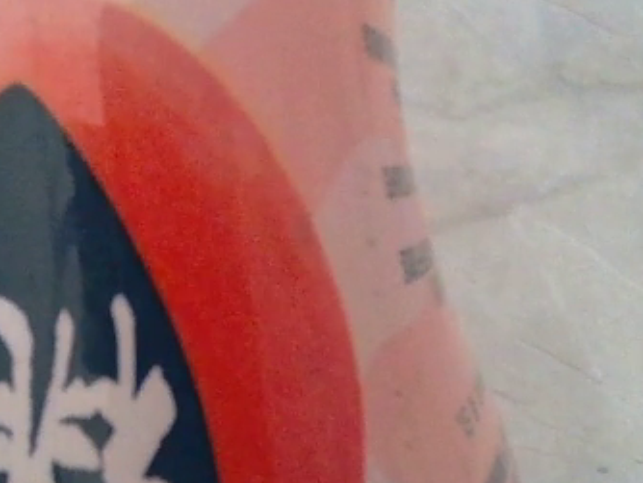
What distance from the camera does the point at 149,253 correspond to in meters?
0.054

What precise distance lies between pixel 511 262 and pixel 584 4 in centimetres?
7.9

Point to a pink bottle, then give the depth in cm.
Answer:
(158, 270), 5.4 cm

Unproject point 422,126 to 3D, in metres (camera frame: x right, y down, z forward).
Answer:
(0.031, -0.036, 0.248)

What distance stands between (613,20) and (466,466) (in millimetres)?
204

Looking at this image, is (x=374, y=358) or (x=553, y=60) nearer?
(x=374, y=358)

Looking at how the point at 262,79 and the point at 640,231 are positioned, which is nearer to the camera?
the point at 262,79

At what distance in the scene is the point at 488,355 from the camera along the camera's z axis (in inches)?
9.18

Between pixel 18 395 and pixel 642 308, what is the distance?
20.6cm

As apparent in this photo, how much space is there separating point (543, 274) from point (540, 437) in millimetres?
47

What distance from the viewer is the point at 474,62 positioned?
0.808ft

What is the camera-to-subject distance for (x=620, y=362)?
22.5 centimetres

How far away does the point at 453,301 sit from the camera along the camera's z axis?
0.781 feet

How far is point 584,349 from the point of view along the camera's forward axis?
227mm

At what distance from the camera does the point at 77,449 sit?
5.1 centimetres

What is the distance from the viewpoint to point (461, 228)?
0.240 m

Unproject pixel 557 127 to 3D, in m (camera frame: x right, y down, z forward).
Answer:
(0.068, -0.033, 0.238)
